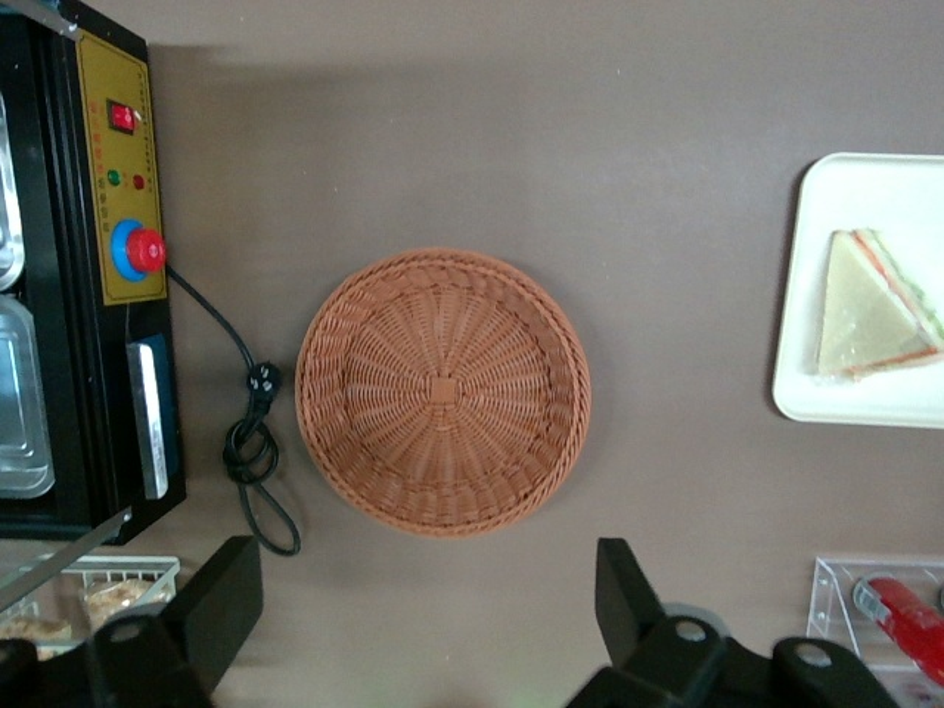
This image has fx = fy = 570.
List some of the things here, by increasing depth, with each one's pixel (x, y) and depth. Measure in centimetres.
1. black toaster oven: [90, 429], 50.2 cm
2. clear plastic container: [27, 471], 52.0 cm
3. white rectangular plate: [900, 196], 55.1 cm
4. red soda can: [912, 623], 55.3 cm
5. wrapped sandwich: [875, 319], 57.0 cm
6. round wicker basket: [446, 393], 60.2 cm
7. clear plastic container: [834, 615], 63.6 cm
8. black power cord: [251, 455], 64.5 cm
9. packaged bread: [102, 601], 65.6 cm
10. packaged bread: [37, 630], 67.6 cm
11. white plastic basket: [62, 598], 68.8 cm

